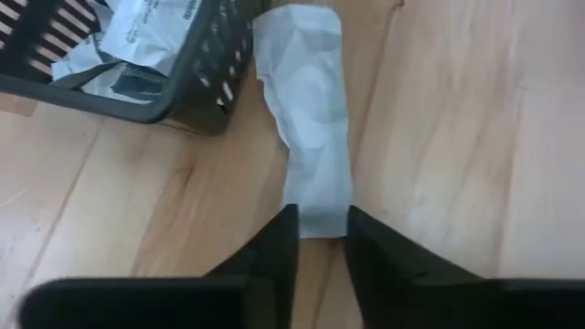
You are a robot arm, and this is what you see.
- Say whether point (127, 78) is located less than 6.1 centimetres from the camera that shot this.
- No.
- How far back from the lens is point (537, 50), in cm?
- 11.3 centimetres.
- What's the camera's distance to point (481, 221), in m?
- 0.102 metres.
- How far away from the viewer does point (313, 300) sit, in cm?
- 10.6 centimetres.
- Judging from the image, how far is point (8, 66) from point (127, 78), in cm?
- 4.9 centimetres.
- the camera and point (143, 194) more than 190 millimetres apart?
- No.
